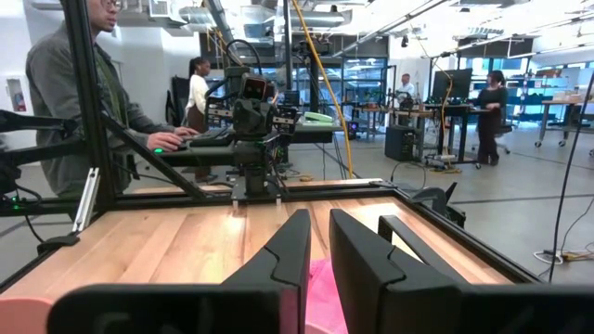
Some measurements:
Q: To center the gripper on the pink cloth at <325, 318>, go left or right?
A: right
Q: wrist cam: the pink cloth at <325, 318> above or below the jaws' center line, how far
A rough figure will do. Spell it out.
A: down by twenty-four centimetres
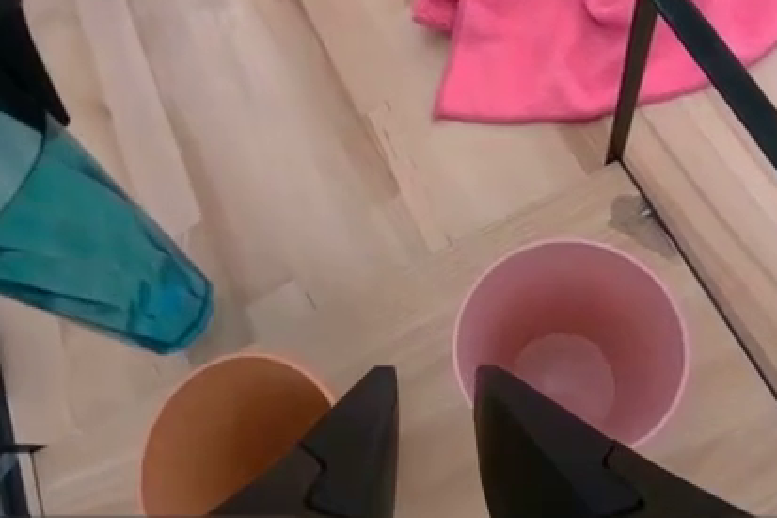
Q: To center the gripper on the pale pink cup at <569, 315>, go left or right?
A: right
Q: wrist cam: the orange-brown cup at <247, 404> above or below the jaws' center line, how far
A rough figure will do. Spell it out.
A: down by eight centimetres
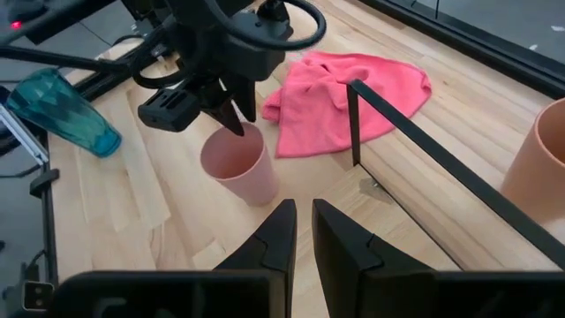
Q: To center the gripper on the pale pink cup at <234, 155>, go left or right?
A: left
